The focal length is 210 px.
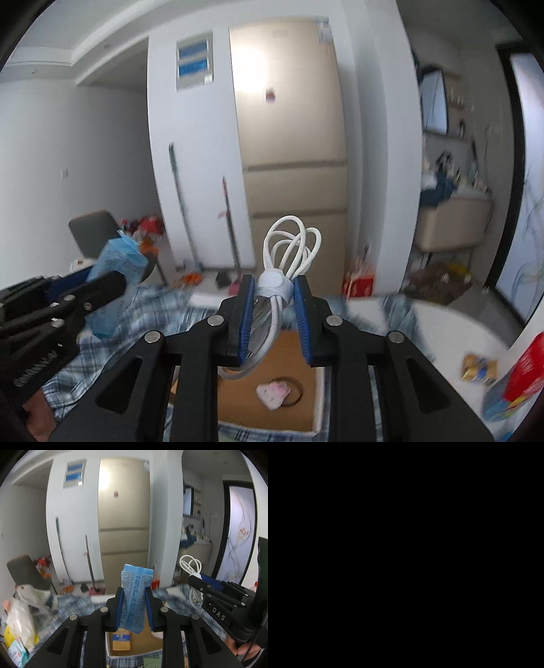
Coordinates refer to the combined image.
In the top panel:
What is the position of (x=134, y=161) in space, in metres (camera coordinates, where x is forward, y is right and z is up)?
(2.653, -2.152, 1.039)

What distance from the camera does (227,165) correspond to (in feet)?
4.950

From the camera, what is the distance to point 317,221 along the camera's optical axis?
106.2cm

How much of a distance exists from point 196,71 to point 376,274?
6.549 ft

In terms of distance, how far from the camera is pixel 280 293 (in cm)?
11.0

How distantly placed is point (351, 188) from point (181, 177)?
53.47 inches

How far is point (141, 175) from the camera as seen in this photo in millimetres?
2849

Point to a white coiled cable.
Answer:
(289,258)

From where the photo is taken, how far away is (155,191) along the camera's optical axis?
322.2 centimetres

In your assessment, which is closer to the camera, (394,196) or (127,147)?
(394,196)

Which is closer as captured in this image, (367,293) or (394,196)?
(394,196)

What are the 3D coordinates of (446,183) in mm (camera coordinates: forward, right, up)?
(912, 1065, 267)

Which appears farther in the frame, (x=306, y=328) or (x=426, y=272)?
(x=426, y=272)

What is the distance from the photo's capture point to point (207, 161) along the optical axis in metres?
1.510

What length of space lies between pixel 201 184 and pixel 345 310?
1473 millimetres

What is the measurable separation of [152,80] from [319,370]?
2093 millimetres

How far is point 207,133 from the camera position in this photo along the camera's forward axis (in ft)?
4.677

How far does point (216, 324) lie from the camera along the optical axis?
73mm
